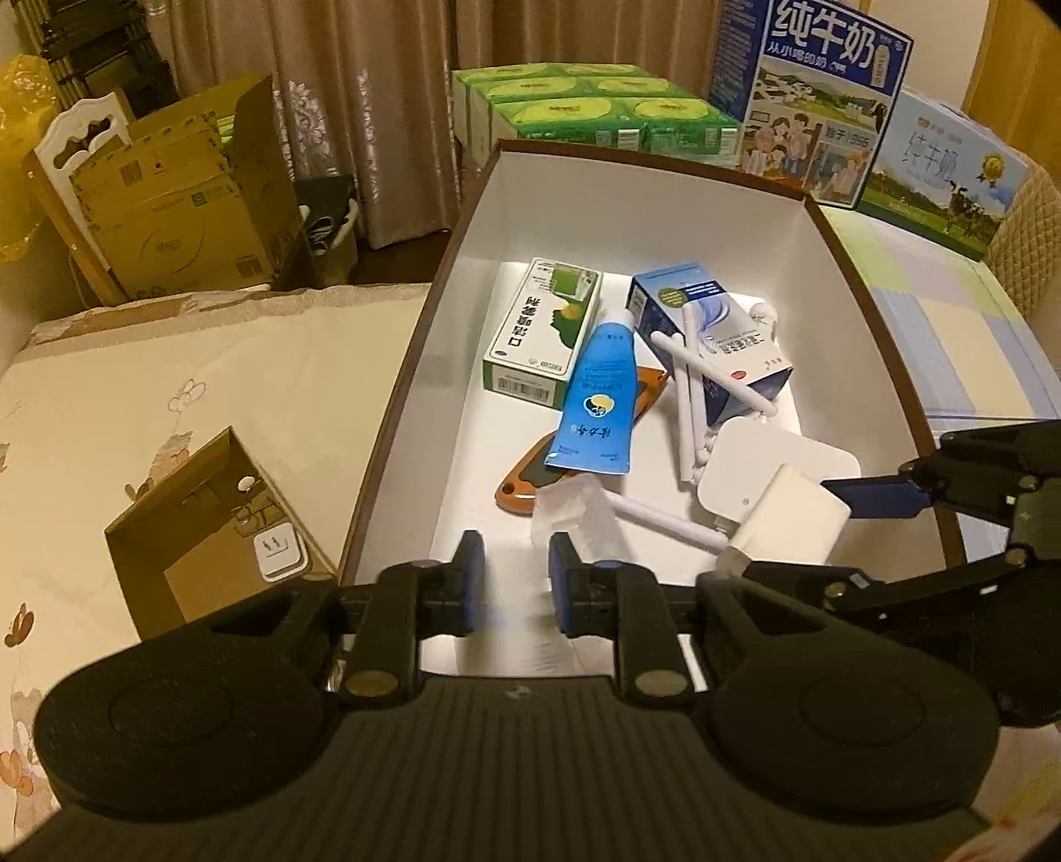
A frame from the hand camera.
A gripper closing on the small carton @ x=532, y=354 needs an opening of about 6 cm.
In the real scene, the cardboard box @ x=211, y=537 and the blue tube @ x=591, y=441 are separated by 53 cm, point to point.
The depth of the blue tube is 28 cm.
